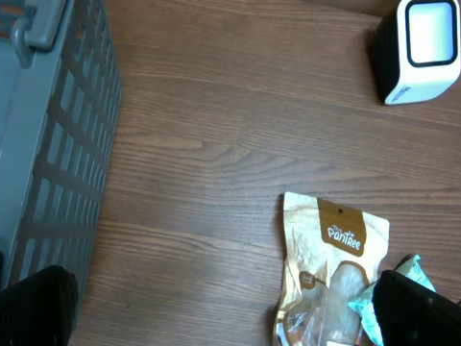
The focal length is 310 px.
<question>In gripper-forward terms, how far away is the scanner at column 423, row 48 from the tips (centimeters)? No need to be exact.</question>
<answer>About 36 centimeters.</answer>
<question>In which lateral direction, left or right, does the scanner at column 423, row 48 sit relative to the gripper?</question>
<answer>Right.</answer>
